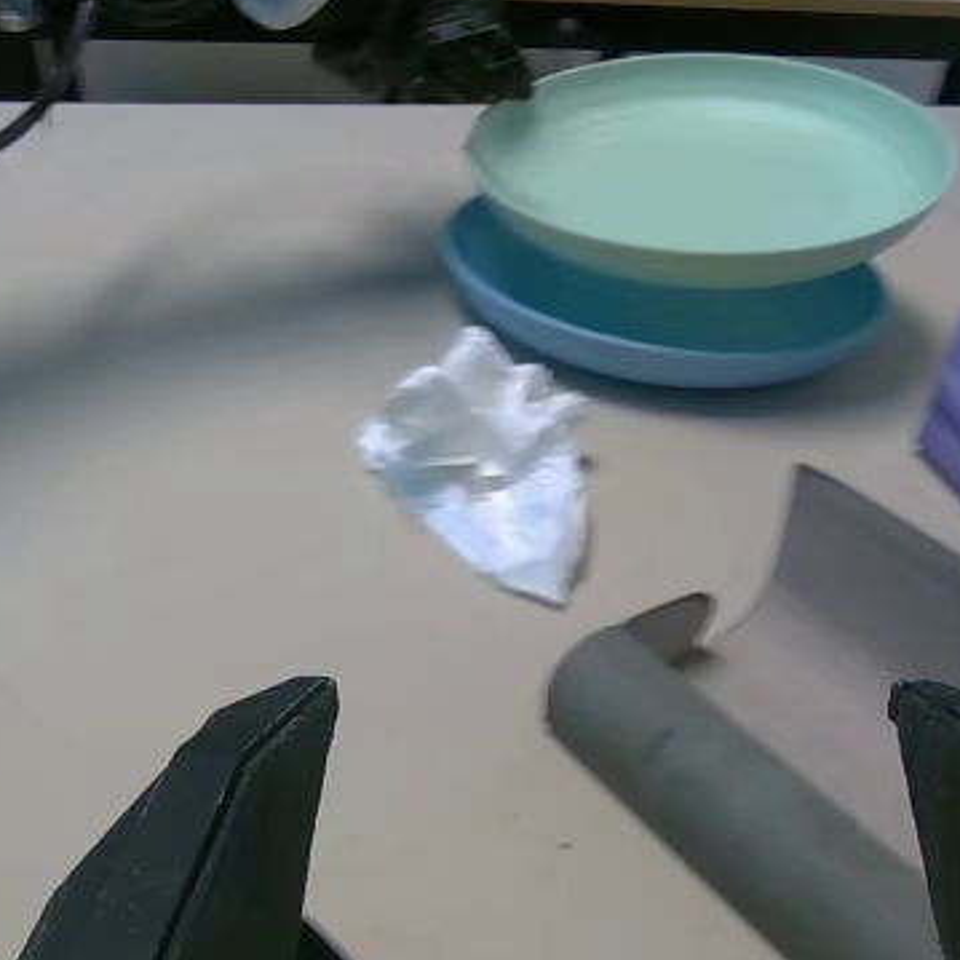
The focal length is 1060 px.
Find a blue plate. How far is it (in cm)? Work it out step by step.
Location: (683, 338)
Edge pixels: (450, 271), (863, 343)
Size in pixels = sqrt((863 - 450)^2 + (343 - 271)^2) = 419 px
Real size ≈ 15.9 cm
Depth = focal length * real size / size in pixels = 1060 * 15.9 / 419 = 40.2 cm
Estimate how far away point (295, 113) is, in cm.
61.8
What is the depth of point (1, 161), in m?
0.507
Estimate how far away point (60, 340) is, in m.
0.377
